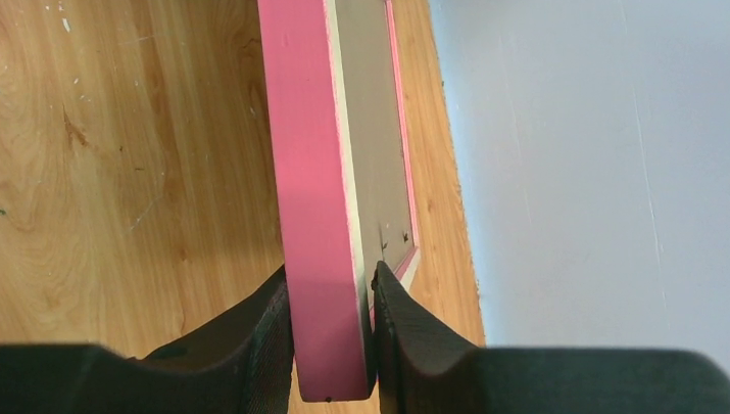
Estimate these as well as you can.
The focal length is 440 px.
Prompt: I need to know if the point at (260, 63) is closer than 20 cm to the camera.
Response: no

Prompt: Is the point at (712, 338) located more distant from the camera compared to the point at (297, 77)?
Response: yes

Prompt: The point at (47, 63) vs the point at (333, 248): is the first one nearer the camera?
Response: no

Prompt: Which is nearer to the camera, would you say: the point at (727, 371) or the point at (457, 45)?
Response: Out of the point at (727, 371) and the point at (457, 45), closest to the camera is the point at (727, 371).

Prompt: Determine the distance from the point at (297, 77) to the point at (457, 45). Round it.
Response: A straight line from the point at (297, 77) to the point at (457, 45) would be 60 cm long.

Prompt: How far would I have to move to get from the point at (727, 371) to the point at (47, 63) in a straight line? Round it.
Response: In the real scene, the point at (727, 371) and the point at (47, 63) are separated by 73 cm, point to point.

